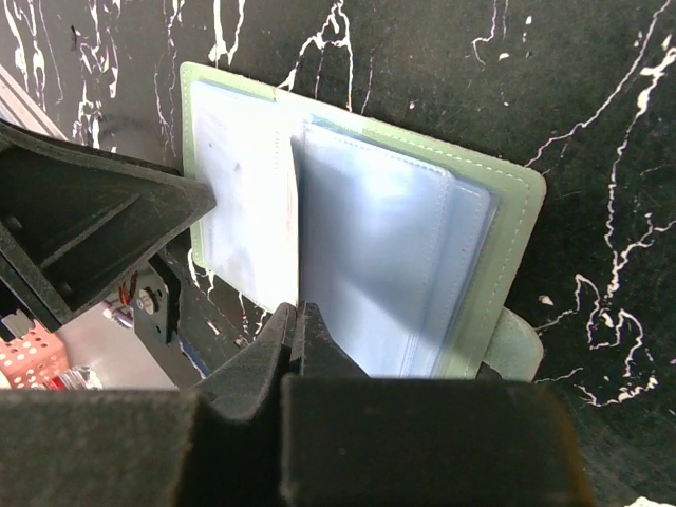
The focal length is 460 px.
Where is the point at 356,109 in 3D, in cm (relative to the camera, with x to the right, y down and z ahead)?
(0.6, -4.7, 15.1)

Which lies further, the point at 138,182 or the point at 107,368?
the point at 107,368

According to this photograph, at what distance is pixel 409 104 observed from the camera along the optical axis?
5.42 inches

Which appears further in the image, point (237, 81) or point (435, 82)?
point (237, 81)

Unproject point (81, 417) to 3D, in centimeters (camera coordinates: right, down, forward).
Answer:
(-1.8, 1.1, 3.1)

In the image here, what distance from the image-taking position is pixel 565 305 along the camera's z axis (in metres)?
0.126

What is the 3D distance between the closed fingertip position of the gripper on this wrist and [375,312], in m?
0.035

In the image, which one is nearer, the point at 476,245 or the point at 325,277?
the point at 476,245

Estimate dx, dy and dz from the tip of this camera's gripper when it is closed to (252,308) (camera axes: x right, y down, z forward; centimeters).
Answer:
(-3.1, 1.0, 8.9)

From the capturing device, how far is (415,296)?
6.13 inches

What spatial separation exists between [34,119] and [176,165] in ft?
0.763

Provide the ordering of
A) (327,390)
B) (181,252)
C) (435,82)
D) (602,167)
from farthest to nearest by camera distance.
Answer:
(181,252) → (435,82) → (602,167) → (327,390)

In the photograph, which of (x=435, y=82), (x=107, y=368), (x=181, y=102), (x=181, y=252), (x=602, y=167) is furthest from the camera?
(x=107, y=368)

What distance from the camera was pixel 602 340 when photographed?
0.402ft

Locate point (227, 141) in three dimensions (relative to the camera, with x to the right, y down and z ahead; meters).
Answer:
(-0.047, -0.048, 0.194)

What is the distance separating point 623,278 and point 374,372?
0.095m

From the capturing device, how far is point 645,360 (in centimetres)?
11.7

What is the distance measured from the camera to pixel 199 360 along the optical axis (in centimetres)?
31.6

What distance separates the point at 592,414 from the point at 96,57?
0.979ft

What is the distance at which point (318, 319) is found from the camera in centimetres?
12.3

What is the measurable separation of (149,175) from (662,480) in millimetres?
198

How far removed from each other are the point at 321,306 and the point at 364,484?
0.163 m

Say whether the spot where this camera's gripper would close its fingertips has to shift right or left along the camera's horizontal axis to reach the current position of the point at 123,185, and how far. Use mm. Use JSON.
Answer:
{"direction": "left", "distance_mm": 72}

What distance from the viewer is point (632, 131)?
10.3cm

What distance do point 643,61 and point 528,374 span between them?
8.7 cm

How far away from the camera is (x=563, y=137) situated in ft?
0.370

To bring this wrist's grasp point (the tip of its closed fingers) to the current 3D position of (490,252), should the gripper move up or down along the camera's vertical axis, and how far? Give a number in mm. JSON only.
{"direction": "up", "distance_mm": 19}
